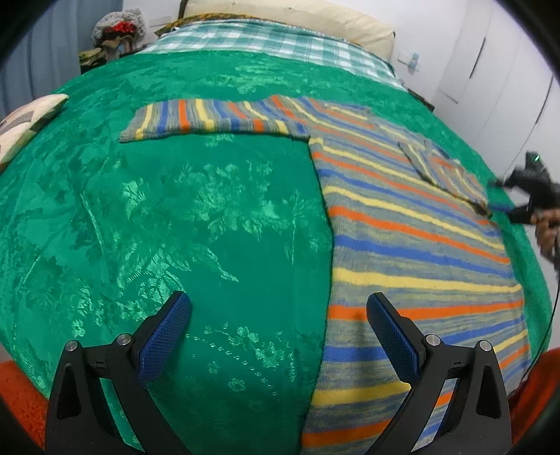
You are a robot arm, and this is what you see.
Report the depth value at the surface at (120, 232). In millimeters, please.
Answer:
124
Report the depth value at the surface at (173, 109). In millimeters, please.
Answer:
230
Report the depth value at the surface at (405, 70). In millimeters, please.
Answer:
1274
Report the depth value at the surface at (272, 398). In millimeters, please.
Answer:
87
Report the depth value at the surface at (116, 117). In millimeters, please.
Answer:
215
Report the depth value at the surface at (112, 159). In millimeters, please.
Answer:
160
